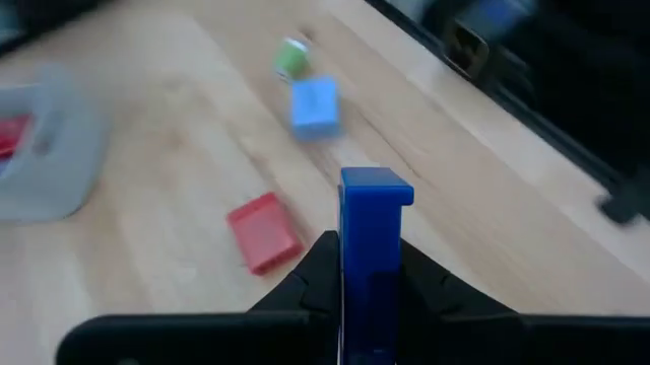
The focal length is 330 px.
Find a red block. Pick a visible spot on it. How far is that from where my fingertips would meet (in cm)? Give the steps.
Where the fingertips would meet: pixel (358, 243), depth ≈ 11.0 cm
Red block: pixel (258, 221), depth ≈ 27.6 cm
Forward = object depth - fingertip depth = 27.6 - 11.0 = 16.6 cm
Right of the fingertips ≈ -6.8 cm
Down from the fingertips ≈ 1.1 cm
Distance = √(forward² + right² + down²) = √(16.6² + (-6.8)² + 1.1²) = 18.0 cm
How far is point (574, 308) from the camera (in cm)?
24.6
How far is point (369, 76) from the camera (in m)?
0.36
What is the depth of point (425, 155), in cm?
31.5
